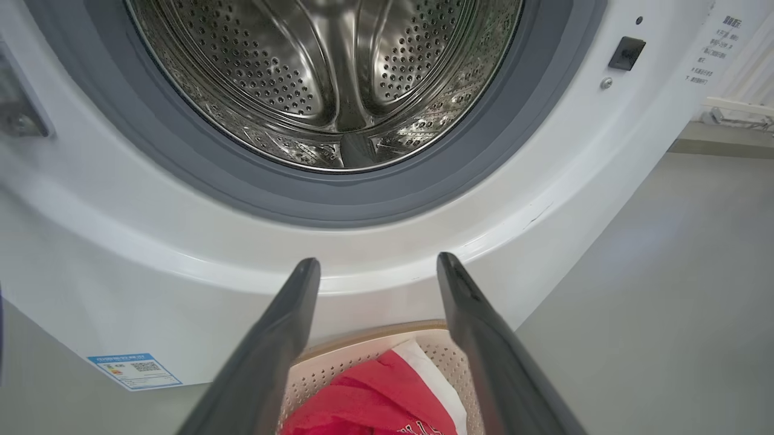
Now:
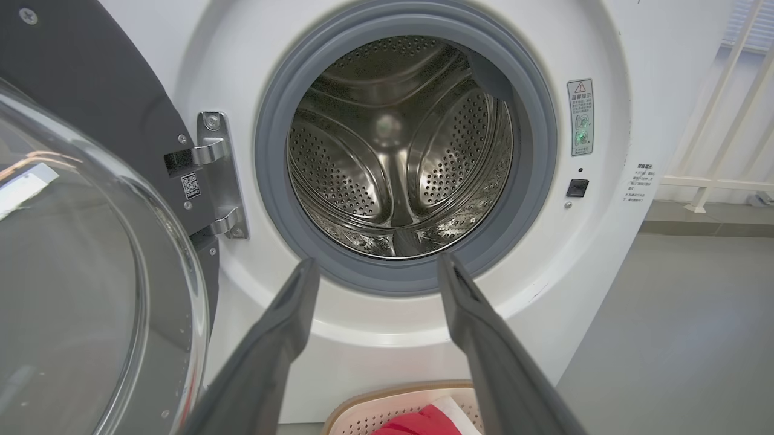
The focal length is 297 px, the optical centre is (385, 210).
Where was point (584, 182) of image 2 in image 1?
[637, 45]
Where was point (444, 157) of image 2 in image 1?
[407, 30]
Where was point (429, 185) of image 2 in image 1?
[387, 72]
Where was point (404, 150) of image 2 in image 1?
[350, 12]
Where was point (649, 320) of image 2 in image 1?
[608, 231]
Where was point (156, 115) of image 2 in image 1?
out of view
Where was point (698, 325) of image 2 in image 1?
[652, 236]
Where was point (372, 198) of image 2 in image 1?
[310, 89]
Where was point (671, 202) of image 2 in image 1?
hidden
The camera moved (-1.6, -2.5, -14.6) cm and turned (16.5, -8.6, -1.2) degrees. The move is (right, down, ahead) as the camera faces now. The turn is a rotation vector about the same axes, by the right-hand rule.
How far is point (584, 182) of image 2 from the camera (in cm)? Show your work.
In image 1: (637, 45)
Lens distortion: too large to triangulate
Depth by eye ≈ 35.2 cm
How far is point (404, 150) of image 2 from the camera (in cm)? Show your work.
In image 1: (350, 12)
Lens distortion: small
Without the rotation = (350, 12) rotated by (-16.5, 8.6, 1.2) degrees = (399, 119)
Parallax in y = 119 − 150 = -31 px
Pixels from centre = 119 − 210 = -91 px
Depth = (focal length × move down − pixels from centre × move ahead) / parallax = (297 × (-2.5) − (-91) × (-14.6)) / (-31) = (-742.5 − 1328.6) / (-31) = -2071.1 / (-31) = 66.8 cm
